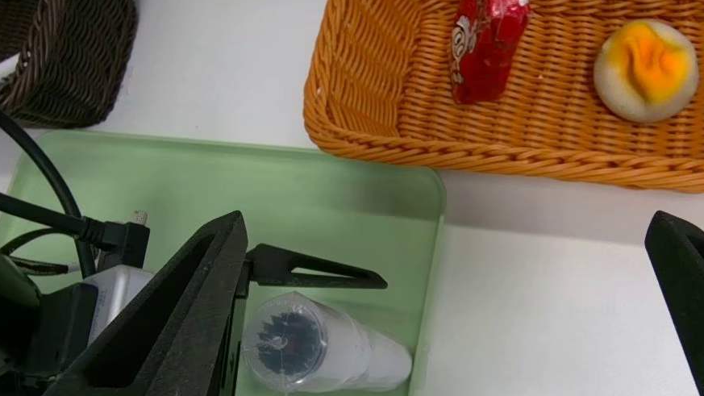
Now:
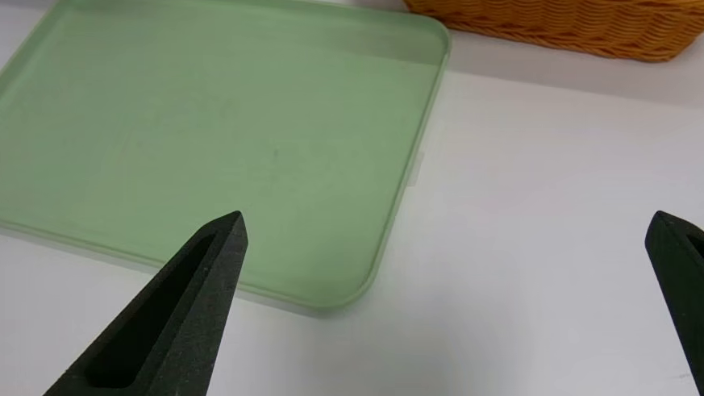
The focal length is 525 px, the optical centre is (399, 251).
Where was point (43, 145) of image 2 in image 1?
hidden
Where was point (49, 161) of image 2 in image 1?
hidden
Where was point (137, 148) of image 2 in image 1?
hidden
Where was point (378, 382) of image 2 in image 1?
out of view
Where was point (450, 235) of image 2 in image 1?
out of view
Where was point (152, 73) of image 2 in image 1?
hidden
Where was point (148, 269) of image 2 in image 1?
out of view
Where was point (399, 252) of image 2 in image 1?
out of view
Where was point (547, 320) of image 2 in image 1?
out of view
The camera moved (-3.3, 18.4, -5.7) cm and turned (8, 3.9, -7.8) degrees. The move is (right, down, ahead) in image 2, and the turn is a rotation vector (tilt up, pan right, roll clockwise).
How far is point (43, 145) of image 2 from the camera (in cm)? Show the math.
Same point in image 1: hidden, so can't triangulate
Depth by eye ≈ 43.0 cm
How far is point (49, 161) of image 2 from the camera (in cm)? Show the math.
Same point in image 1: hidden, so can't triangulate
Depth by eye ≈ 42.2 cm
